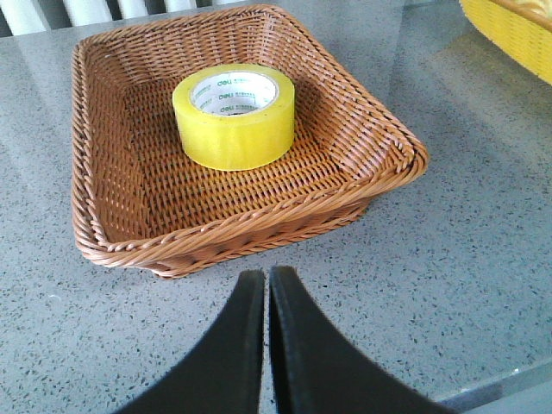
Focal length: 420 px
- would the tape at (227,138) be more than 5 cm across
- yes
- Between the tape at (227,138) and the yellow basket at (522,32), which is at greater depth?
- It's the yellow basket.
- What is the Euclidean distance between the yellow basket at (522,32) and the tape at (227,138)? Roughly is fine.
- The distance is about 36 cm.
